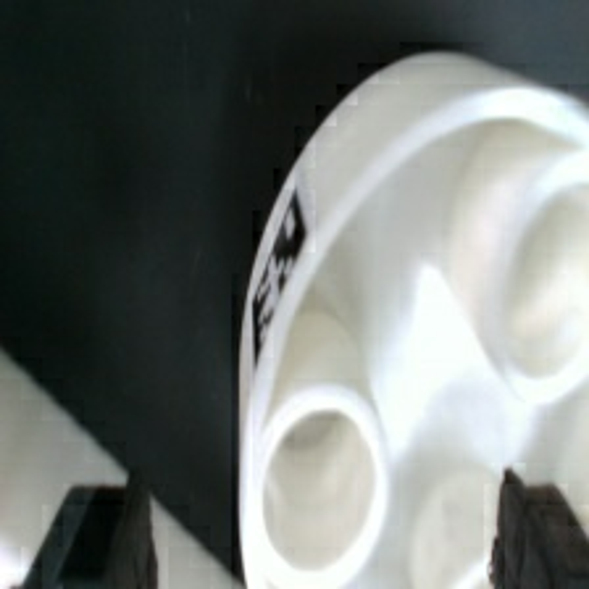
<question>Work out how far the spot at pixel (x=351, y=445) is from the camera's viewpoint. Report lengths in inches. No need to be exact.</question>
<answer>4 inches</answer>
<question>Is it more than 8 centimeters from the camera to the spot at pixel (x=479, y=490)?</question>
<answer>yes</answer>
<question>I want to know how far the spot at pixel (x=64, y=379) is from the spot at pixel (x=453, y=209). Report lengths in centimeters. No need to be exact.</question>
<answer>11 centimeters</answer>
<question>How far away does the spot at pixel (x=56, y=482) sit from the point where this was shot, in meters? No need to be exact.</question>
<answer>0.10 meters</answer>
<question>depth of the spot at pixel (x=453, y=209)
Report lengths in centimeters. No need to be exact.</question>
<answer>11 centimeters</answer>
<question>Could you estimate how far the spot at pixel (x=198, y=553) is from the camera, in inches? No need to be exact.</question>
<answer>5 inches</answer>
